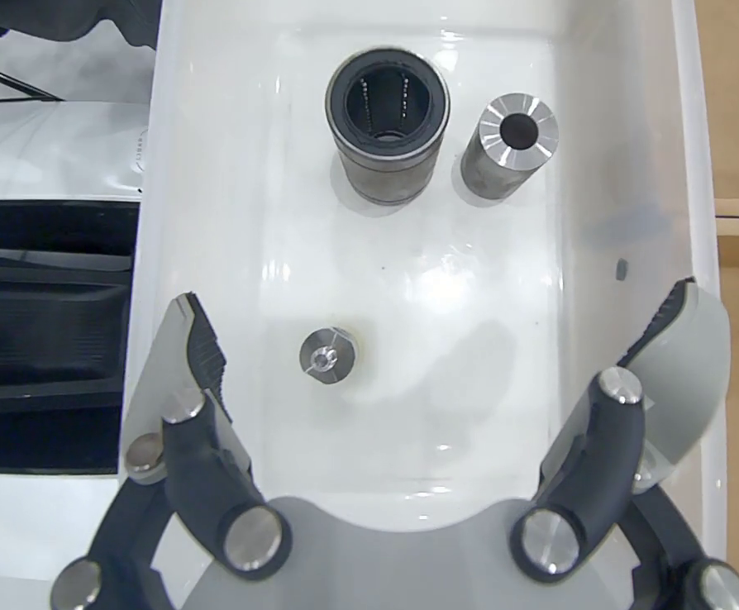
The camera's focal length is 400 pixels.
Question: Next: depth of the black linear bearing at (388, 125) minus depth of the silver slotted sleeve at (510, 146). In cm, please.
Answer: The black linear bearing at (388, 125) sits 3.0 cm further back.

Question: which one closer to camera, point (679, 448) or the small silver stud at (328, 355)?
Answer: Should be point (679, 448).

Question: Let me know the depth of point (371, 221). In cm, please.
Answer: Maybe 22.5 cm.

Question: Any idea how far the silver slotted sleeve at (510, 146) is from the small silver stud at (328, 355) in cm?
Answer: I get 12.9 cm.

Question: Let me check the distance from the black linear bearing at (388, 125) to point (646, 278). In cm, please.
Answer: Close to 14.9 cm.

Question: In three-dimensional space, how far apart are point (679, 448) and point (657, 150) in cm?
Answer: I get 11.8 cm.

